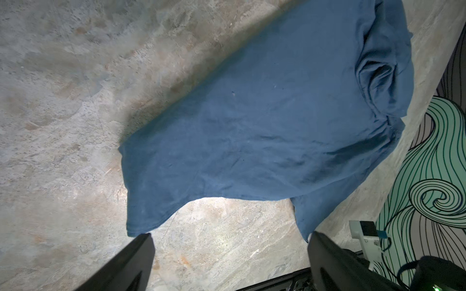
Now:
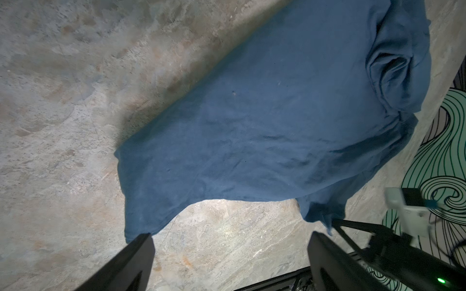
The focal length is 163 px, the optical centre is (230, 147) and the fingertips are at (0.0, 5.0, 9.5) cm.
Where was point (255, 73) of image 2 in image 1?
[253, 76]
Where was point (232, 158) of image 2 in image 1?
[231, 157]
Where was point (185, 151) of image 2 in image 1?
[187, 147]
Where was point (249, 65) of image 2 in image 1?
[247, 68]
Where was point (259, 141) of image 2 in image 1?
[256, 141]
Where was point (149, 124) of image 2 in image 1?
[152, 121]
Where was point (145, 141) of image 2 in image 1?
[149, 136]
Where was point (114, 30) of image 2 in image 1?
[123, 33]
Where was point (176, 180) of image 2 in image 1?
[178, 175]
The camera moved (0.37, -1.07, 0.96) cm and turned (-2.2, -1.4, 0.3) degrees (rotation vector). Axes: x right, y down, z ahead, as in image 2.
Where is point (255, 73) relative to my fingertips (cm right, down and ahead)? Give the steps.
In image 1: (253, 76)
Lens distortion: small
Without the rotation = (253, 76) rotated by (2.2, 1.4, -0.3) degrees = (257, 68)
Parallax in y = 68 - 73 = -5 px, too small to triangulate
Depth ≈ 19.3 cm
Right of the camera ≈ 3.0 cm
Down from the camera ≈ -8.2 cm
Offset = (right, down, depth) - fingertips = (3.0, -8.2, 19.3) - (0.0, 5.0, 9.5) = (3.0, -13.2, 9.8) cm
Would the fingertips close on that exact spot? no
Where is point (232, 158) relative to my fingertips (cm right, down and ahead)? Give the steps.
In image 1: (231, 157)
Lens distortion: small
Without the rotation = (231, 157) rotated by (2.2, 1.4, -0.3) degrees = (235, 151)
Parallax in y = 151 - 158 = -7 px, too small to triangulate
Depth ≈ 22.4 cm
Right of the camera = (x - centre x) × depth / focal length = (232 - 230) × 22.4 / 163 = 0.3 cm
Down from the camera = (y - centre y) × depth / focal length = (158 - 147) × 22.4 / 163 = 1.5 cm
Offset = (right, down, depth) - fingertips = (0.3, 1.5, 22.4) - (0.0, 5.0, 9.5) = (0.3, -3.5, 12.9) cm
Would the fingertips close on that exact spot? no
